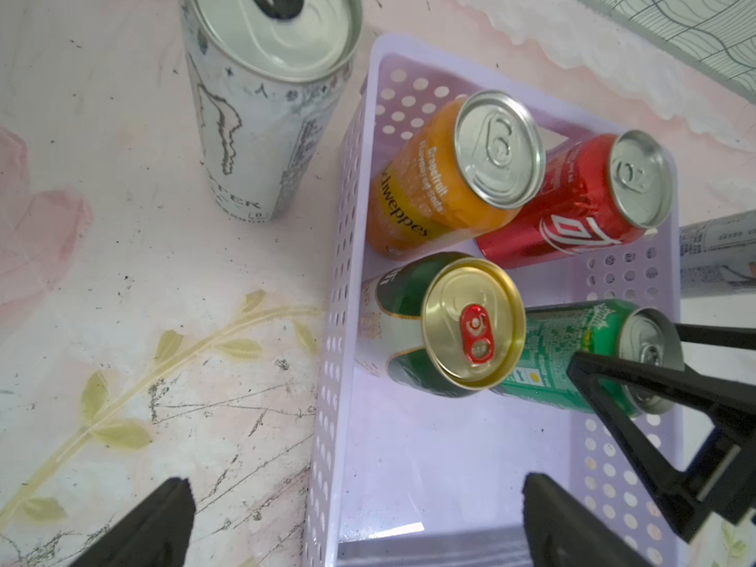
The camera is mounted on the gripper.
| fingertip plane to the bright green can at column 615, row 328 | 3.9 inches |
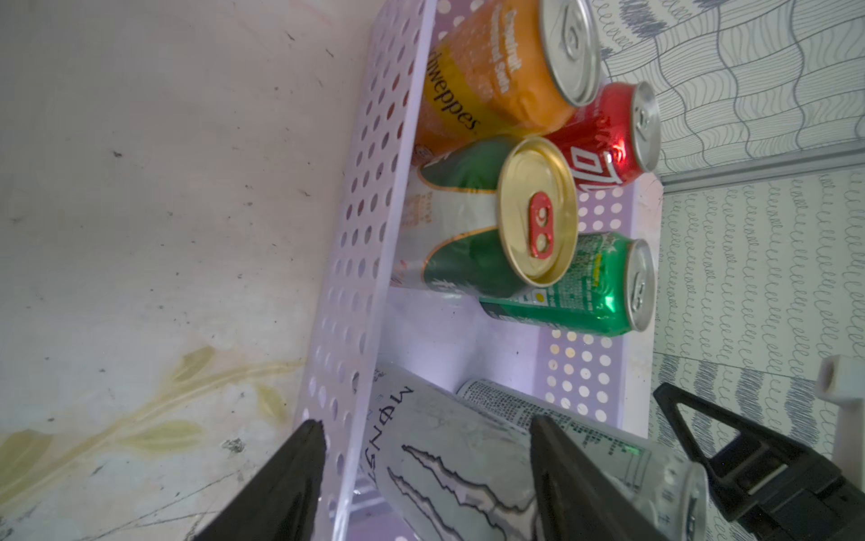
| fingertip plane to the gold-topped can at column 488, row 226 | 1.7 inches |
